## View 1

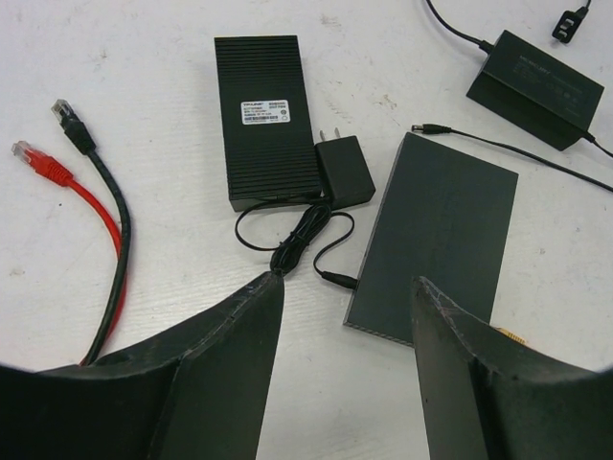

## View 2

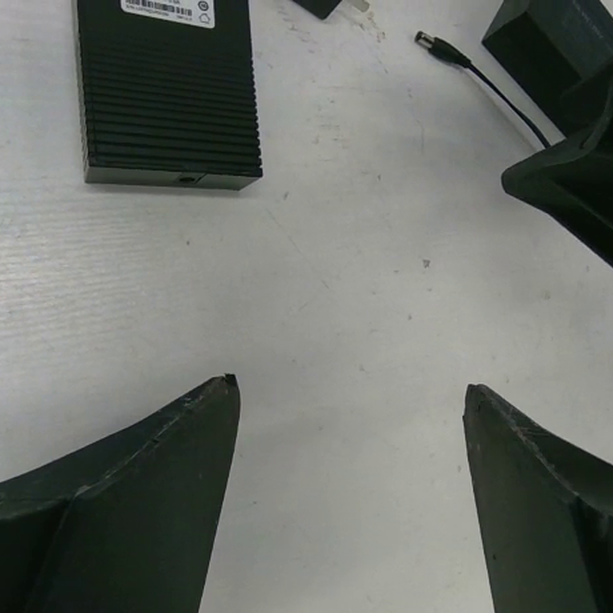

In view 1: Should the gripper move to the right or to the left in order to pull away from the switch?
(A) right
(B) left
(B) left
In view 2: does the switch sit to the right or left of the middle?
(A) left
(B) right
(A) left
